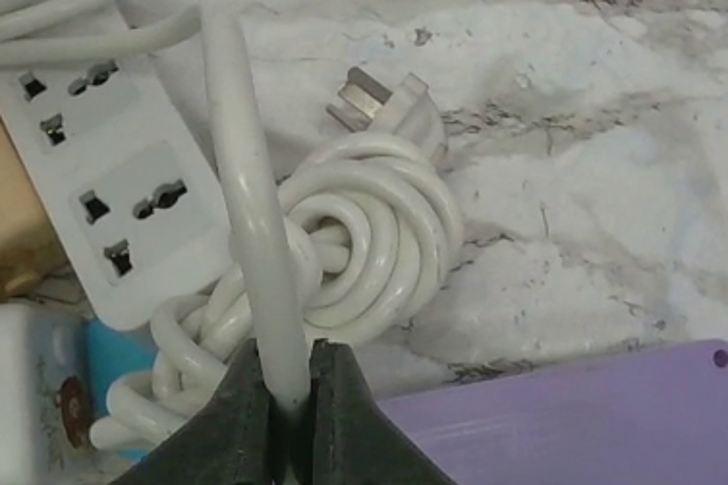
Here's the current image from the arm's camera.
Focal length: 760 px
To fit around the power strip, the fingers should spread 48 mm.
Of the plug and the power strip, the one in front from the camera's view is the power strip.
